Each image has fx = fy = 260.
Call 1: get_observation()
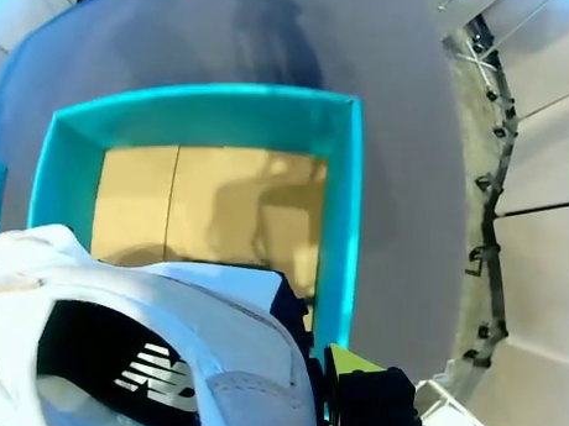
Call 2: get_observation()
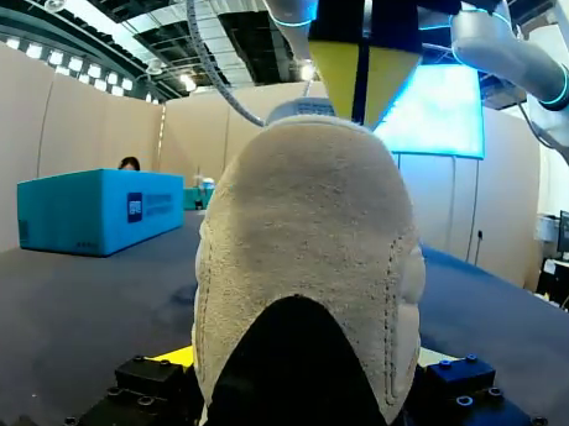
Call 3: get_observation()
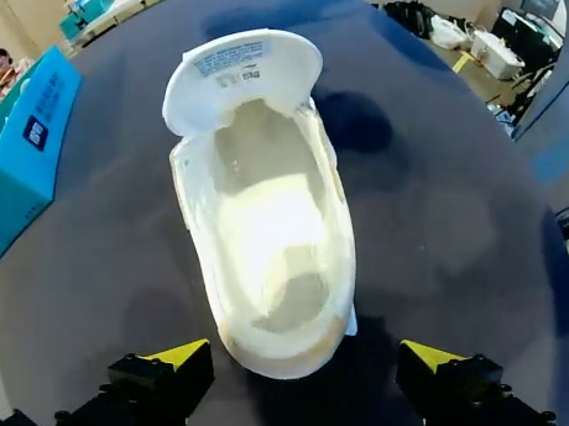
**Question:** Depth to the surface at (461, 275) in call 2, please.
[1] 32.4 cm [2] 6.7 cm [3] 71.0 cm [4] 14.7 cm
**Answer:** 1

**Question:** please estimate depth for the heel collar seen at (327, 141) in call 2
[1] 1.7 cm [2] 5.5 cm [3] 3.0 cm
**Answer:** 2

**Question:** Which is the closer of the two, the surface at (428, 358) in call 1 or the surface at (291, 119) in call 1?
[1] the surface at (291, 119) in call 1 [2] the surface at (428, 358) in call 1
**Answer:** 1

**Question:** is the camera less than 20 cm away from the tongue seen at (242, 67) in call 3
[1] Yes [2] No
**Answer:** 1

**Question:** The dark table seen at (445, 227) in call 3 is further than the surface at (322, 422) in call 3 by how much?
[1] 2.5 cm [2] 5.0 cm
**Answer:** 2

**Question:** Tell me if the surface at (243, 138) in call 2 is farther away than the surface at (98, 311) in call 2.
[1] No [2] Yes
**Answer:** 2

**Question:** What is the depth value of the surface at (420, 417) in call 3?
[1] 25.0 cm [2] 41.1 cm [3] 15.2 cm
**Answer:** 3

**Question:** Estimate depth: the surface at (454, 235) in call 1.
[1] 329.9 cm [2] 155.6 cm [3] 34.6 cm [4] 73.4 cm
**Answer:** 3

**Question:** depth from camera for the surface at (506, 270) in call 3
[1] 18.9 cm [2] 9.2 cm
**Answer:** 1

